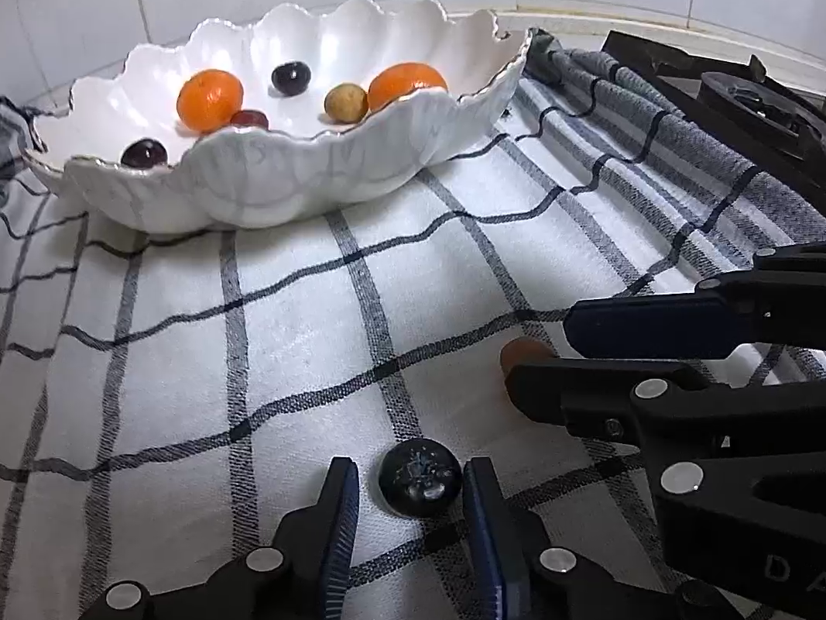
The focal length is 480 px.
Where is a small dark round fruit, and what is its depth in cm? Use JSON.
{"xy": [419, 487], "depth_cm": 11.9}
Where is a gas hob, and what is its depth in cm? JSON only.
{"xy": [772, 125], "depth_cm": 19.7}
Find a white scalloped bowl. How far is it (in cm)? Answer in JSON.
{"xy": [292, 187], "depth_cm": 16.1}
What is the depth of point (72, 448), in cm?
13.6
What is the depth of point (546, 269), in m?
0.185
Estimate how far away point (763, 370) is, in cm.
14.7
